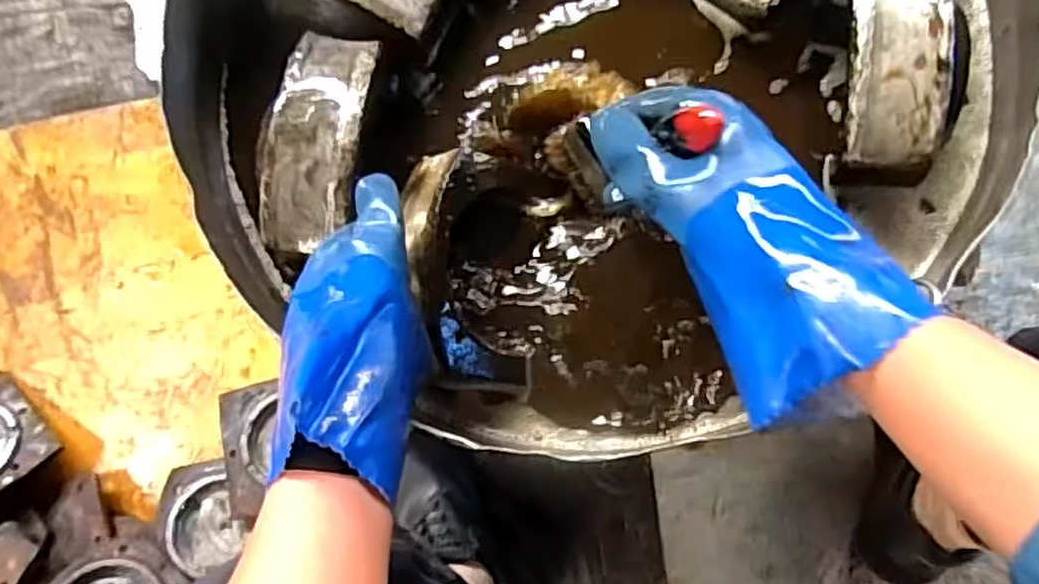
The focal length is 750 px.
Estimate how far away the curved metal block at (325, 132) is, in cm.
51.4
